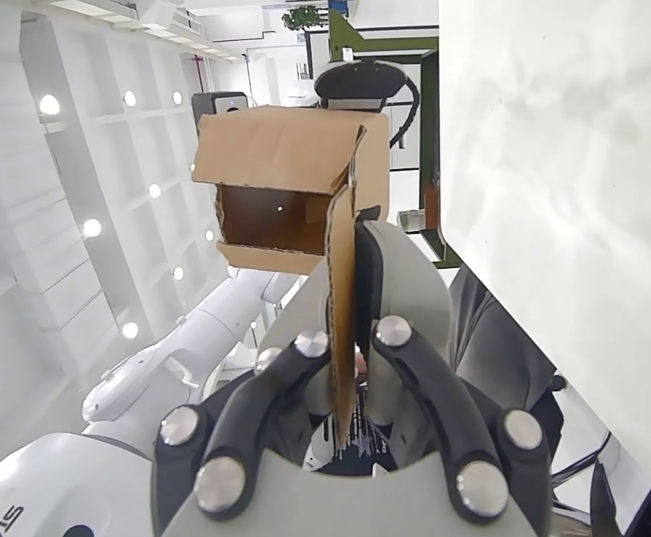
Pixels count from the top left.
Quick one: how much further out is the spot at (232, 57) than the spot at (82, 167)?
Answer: Roughly 1.48 m.
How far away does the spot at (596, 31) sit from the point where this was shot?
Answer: Roughly 0.21 m.
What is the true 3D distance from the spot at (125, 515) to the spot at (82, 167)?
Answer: Roughly 4.73 m.
